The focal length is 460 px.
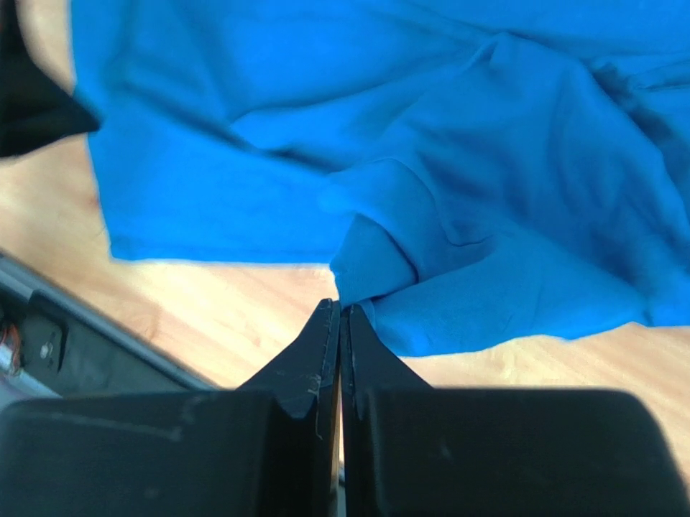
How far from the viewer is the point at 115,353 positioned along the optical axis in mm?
469

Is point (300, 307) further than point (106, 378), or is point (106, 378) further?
point (106, 378)

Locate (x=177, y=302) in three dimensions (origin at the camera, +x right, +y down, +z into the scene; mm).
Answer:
(-151, 40, 418)

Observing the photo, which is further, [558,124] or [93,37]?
[93,37]

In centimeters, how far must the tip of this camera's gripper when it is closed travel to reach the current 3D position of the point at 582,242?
18.8

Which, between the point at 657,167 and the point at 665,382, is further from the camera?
the point at 665,382

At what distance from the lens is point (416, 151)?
252 mm

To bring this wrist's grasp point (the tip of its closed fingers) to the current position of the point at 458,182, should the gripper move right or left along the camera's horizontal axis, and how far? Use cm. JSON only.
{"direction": "right", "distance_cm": 6.4}

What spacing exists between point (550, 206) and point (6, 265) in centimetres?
52.4

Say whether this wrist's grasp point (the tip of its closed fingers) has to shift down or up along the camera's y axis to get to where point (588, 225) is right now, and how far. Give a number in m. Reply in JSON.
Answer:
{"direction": "up", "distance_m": 0.036}

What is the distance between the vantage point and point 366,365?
92 mm

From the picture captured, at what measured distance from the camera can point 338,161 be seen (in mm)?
314

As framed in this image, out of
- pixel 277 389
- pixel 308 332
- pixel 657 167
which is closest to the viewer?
pixel 277 389

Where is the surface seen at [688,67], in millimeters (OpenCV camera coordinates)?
(169, -94, 226)

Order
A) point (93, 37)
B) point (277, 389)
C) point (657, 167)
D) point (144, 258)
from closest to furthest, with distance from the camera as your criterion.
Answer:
point (277, 389) < point (657, 167) < point (93, 37) < point (144, 258)

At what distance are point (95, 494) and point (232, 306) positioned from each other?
0.38m

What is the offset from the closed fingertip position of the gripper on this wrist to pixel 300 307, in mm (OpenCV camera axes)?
(-35, 23, 224)

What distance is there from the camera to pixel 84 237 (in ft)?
1.41

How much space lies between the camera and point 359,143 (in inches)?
11.82

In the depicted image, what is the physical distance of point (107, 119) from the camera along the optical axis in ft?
1.21

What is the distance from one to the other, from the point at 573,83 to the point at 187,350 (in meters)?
0.38

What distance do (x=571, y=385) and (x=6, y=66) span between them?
0.38m

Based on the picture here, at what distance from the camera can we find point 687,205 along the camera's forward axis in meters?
0.25

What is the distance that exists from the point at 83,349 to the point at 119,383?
2.07 inches

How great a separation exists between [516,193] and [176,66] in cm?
25.1

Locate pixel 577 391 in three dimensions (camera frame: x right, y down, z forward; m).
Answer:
(0.017, 0.010, 0.034)

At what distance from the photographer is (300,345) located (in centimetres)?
10.5
